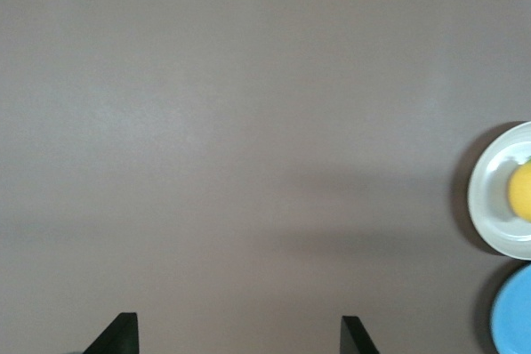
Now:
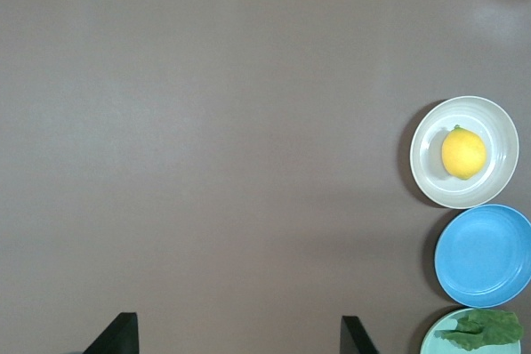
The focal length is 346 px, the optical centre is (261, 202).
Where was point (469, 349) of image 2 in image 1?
out of view
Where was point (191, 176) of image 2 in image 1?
[193, 206]
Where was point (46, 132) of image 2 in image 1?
[15, 145]
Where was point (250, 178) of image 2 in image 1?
[266, 210]
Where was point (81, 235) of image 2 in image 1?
[56, 272]
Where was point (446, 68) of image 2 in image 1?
[521, 80]
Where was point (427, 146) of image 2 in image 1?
[489, 179]
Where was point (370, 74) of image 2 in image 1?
[423, 86]
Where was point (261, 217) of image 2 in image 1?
[278, 259]
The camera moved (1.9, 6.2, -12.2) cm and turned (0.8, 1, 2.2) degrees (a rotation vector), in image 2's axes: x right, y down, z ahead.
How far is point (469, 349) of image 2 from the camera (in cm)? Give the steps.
In image 1: out of view, so can't triangulate
Estimated depth ≈ 66.3 cm
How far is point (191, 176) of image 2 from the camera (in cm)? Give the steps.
In image 1: (193, 206)
Lens distortion: small
Without the rotation = (193, 206) rotated by (-0.8, -1, -2.2) degrees = (187, 214)
Disparity in y = 214 - 176 = 38 px
Pixels from centre = 214 - 202 = 12 px
Depth = (focal length · move down - pixels from centre · move ahead) / disparity = (346 · 6.2 - 12 · (-12.2)) / 38 = (2145.2 - (-146.4)) / 38 = 2291.6 / 38 = 60.3 cm
